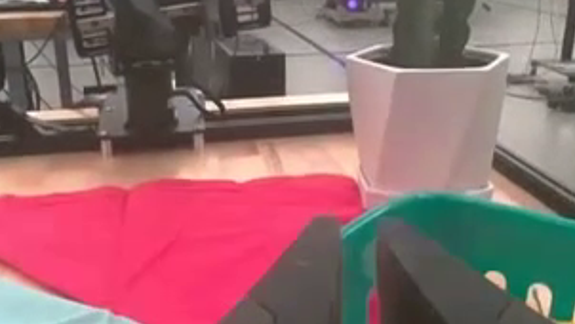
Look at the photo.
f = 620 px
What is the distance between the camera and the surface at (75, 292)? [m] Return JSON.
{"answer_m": 0.437}
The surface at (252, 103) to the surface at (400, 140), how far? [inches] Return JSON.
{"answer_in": 15.6}
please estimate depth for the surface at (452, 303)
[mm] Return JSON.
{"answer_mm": 73}
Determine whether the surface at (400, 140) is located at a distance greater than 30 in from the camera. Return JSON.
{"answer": false}
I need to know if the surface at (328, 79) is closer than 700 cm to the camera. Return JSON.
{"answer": true}
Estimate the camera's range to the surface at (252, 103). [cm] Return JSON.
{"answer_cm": 88.5}
